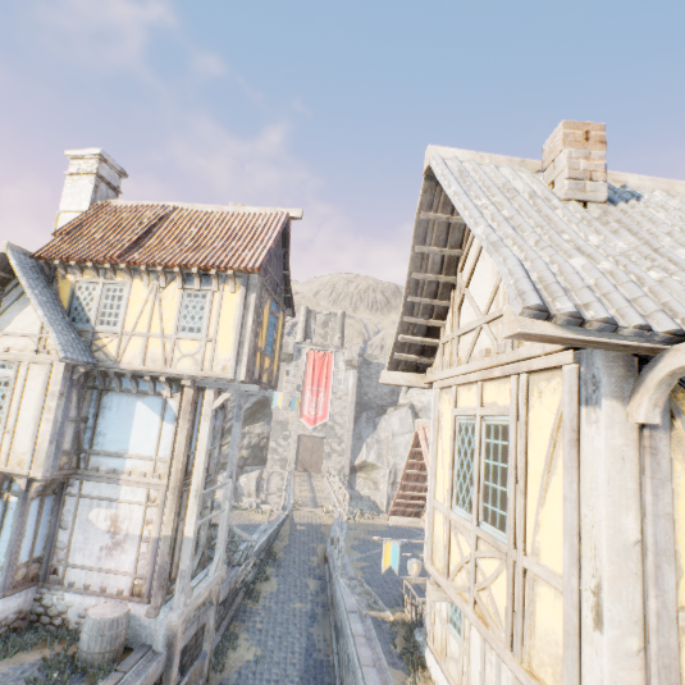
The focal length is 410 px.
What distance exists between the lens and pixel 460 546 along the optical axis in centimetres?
550

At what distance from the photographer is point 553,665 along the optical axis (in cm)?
347

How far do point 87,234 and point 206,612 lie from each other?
40.6 feet

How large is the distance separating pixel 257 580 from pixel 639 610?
61.5 feet

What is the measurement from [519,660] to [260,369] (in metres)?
9.65

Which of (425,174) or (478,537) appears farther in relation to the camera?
(425,174)

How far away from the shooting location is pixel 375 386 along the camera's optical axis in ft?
164

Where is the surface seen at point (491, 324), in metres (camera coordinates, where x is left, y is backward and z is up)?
(-1.88, -5.28, 0.23)

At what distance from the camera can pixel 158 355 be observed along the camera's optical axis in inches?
437

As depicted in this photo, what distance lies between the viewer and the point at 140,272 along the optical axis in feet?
38.0

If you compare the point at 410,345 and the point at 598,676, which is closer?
the point at 598,676

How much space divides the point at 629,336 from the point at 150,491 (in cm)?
1160

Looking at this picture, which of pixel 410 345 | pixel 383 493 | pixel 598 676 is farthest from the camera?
pixel 383 493

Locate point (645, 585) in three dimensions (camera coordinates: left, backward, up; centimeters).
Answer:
(-222, -307, -178)

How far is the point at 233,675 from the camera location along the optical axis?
1309cm

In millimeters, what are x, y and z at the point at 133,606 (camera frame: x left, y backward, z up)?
(5410, -10323, -6818)

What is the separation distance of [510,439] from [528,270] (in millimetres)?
2003

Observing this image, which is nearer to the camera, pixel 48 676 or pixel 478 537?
pixel 478 537

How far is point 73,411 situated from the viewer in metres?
11.0

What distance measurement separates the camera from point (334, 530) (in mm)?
20957

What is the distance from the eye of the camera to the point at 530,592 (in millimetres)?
3858

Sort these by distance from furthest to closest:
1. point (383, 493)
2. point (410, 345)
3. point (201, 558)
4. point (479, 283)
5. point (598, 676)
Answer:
point (383, 493)
point (201, 558)
point (410, 345)
point (479, 283)
point (598, 676)

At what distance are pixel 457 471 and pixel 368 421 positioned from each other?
142 feet
